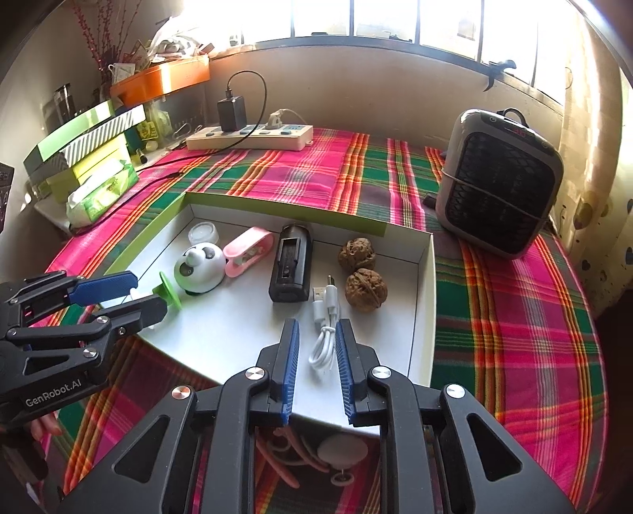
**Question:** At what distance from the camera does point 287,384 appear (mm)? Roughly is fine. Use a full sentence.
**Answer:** The camera is separated from point 287,384 by 73 millimeters.

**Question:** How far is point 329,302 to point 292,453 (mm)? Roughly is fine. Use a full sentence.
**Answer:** A straight line from point 329,302 to point 292,453 would be 97 millimeters long.

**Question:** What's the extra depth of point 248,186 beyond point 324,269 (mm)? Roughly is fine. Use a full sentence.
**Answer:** The additional distance from the camera to point 248,186, beyond point 324,269, is 93 millimeters.

